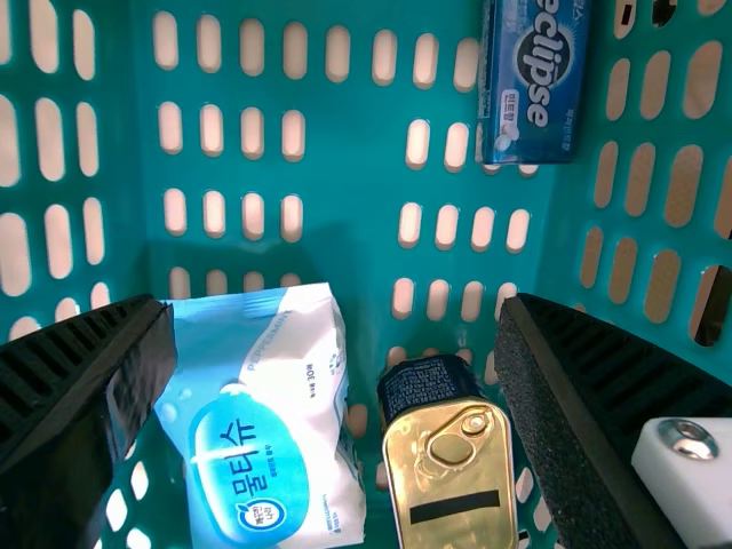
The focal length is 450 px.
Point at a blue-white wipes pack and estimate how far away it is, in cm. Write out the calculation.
Position in the image: (249, 408)
Edges: (168, 434), (344, 413)
Size in pixels = sqrt((344 - 168)^2 + (434 - 413)^2) = 177 px
Physical size ≈ 7.2 cm
Distance = focal length * physical size / size in pixels = 450 * 7.2 / 177 = 18.3 cm
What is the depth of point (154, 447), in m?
0.225
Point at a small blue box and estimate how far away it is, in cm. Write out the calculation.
Position in the image: (534, 39)
Edges: (479, 78), (581, 84)
Size in pixels = sqrt((581 - 479)^2 + (84 - 78)^2) = 102 px
Physical size ≈ 4.0 cm
Distance = focal length * physical size / size in pixels = 450 * 4.0 / 102 = 17.6 cm
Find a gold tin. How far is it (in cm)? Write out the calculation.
Position in the image: (448, 462)
Edges: (389, 480), (512, 471)
Size in pixels = sqrt((512 - 389)^2 + (480 - 471)^2) = 123 px
Physical size ≈ 5.7 cm
Distance = focal length * physical size / size in pixels = 450 * 5.7 / 123 = 20.9 cm
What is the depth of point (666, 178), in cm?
14.9
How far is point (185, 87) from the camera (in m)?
0.191
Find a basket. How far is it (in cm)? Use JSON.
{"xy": [178, 160], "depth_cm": 19.9}
